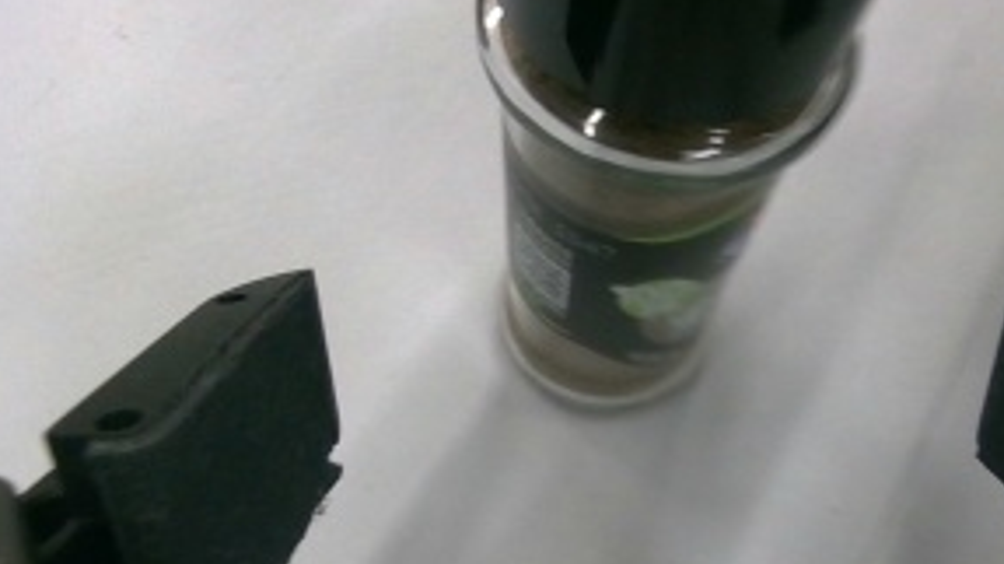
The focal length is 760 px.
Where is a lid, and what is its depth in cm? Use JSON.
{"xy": [687, 43], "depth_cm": 6.5}
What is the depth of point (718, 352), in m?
0.154
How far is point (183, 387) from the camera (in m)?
0.067
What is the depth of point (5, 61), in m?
0.162
